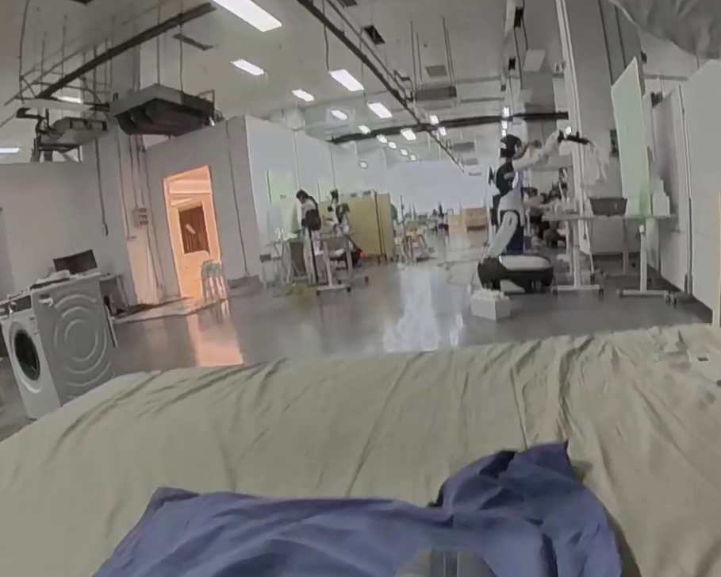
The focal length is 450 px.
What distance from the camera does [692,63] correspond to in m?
4.807

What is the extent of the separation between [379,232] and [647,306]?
5039 millimetres

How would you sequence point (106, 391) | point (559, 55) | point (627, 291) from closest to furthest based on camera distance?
point (106, 391), point (627, 291), point (559, 55)

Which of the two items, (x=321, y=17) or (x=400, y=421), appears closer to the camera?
(x=400, y=421)

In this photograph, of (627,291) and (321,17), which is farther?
(321,17)

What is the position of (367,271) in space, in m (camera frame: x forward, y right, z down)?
(7.190, 0.108, -0.279)

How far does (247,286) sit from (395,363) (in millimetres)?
6670

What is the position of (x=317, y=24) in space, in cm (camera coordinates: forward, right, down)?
(685.5, -87.3, -443.3)

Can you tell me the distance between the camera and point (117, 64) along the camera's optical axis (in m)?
6.753

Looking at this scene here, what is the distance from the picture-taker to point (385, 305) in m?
4.577

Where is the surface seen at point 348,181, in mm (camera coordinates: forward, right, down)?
(7859, -242, -1882)

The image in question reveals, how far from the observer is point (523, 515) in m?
0.435

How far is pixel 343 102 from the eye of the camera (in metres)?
7.892

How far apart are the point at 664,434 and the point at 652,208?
3.426 metres

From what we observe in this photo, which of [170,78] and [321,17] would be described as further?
[170,78]

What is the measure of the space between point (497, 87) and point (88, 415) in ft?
26.593

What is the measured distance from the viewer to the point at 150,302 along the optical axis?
757.6cm

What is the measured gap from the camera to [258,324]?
4.715 metres

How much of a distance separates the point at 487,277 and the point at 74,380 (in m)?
3.492

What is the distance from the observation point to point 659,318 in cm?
269.5

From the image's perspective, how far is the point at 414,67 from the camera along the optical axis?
773.9 centimetres

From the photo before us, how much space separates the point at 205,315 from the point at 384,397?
5397 millimetres

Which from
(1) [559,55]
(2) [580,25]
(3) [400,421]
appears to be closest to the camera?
(3) [400,421]
